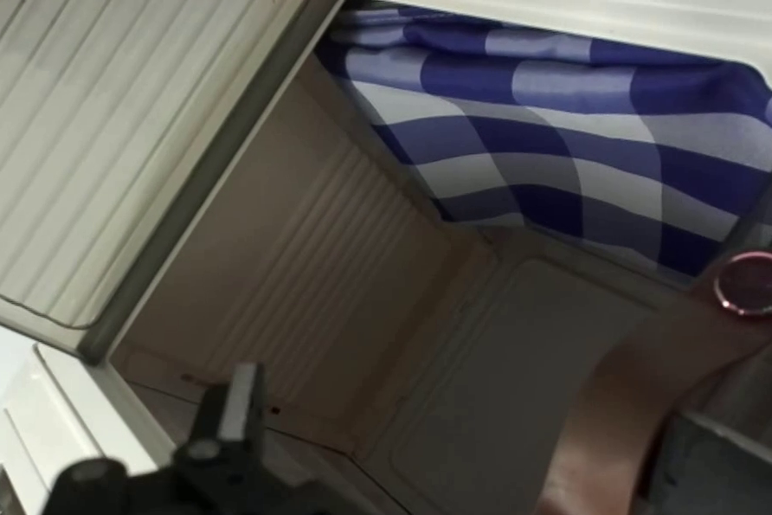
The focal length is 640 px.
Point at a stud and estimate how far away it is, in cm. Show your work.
Pixel: (756, 285)
Opposite edges: (757, 251), (757, 319)
Size in pixels = 319 − 251 = 68 px
Actual size ≈ 1.6 cm
Depth = focal length × actual size / size in pixels = 640 × 1.6 / 68 = 15.1 cm
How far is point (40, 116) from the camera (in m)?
0.243
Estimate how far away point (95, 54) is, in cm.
24.4
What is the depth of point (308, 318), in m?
0.414
